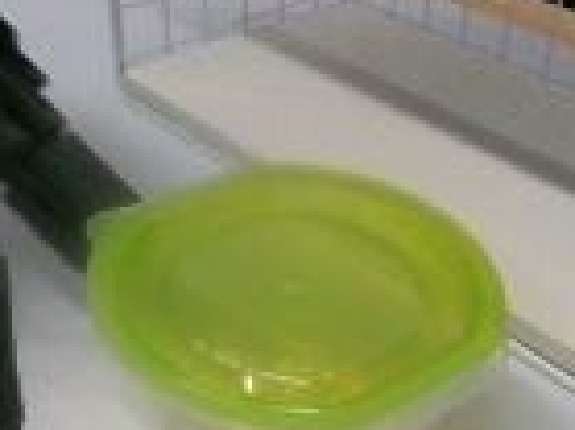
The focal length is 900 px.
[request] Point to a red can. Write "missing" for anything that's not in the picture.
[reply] missing
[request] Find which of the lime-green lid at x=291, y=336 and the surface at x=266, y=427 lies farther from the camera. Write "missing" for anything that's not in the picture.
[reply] The lime-green lid at x=291, y=336 is more distant.
